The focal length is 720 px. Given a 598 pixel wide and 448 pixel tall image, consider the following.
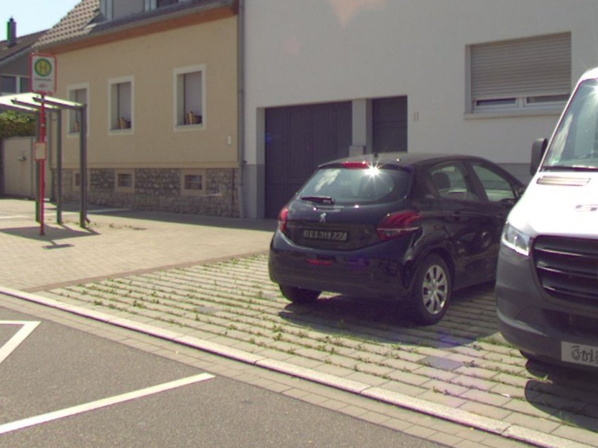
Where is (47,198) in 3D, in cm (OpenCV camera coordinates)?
(-655, -68, 1886)

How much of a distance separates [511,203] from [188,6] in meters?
14.2

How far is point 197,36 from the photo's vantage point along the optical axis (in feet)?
57.1

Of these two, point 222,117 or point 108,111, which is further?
point 108,111

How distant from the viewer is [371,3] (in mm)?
13749

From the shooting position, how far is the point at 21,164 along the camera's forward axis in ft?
80.8

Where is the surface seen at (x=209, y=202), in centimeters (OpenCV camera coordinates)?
(-211, -51, 1692)

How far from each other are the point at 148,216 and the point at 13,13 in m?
30.8

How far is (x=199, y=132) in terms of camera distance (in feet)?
57.7

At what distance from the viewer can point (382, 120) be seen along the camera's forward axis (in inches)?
557

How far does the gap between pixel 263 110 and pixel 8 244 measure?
294 inches

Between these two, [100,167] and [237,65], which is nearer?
[237,65]

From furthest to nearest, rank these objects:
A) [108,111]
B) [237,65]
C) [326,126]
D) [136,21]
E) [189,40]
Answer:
[108,111] > [136,21] > [189,40] > [237,65] > [326,126]

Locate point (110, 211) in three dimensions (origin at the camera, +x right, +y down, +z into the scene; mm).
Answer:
(-3979, -286, 15247)

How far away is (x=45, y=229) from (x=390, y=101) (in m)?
6.73

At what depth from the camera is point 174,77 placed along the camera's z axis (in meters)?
18.2

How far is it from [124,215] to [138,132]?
5792mm

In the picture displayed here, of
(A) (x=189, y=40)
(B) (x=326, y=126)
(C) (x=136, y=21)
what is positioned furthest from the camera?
(C) (x=136, y=21)

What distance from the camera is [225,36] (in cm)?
1669

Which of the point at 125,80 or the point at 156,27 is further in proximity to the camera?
the point at 125,80

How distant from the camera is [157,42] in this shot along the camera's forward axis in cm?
1856

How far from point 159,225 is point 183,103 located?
6.66m

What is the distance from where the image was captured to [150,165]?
1927 centimetres
